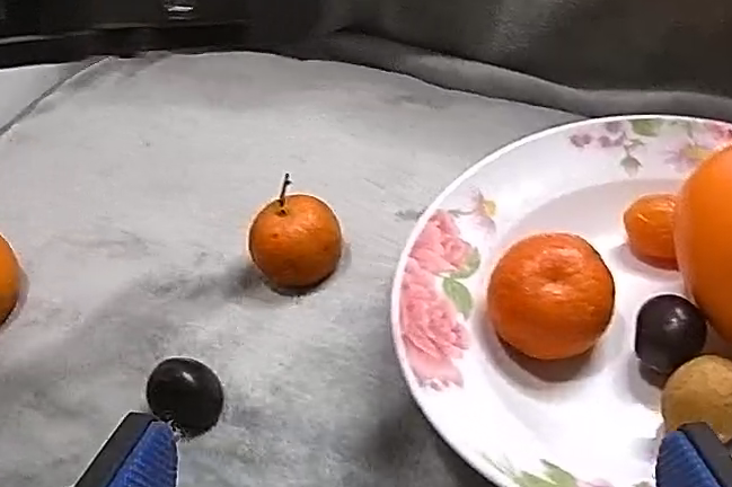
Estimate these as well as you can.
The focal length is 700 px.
<question>What depth direction, closer to the camera or farther from it, takes the stemmed mandarin near (294,240) to the tan round fruit near (708,398)?</question>
<answer>closer</answer>
<question>The smaller mandarin near (655,229) is where the stemmed mandarin near (294,240) has to end up. Which way does it move, left or right?</question>
<answer>right</answer>
<question>Toward which side of the frame must the stemmed mandarin near (294,240) be moved to get to the tan round fruit near (708,398)? Say left or right.</question>
<answer>right</answer>
<question>To get to the smaller mandarin near (655,229) in this view, which way must the small dark fruit near (184,395) slide, left or right?</question>
<answer>right</answer>
<question>Would a 55 mm gap between the fingers be wide enough for the stemmed mandarin near (294,240)?</question>
<answer>yep</answer>
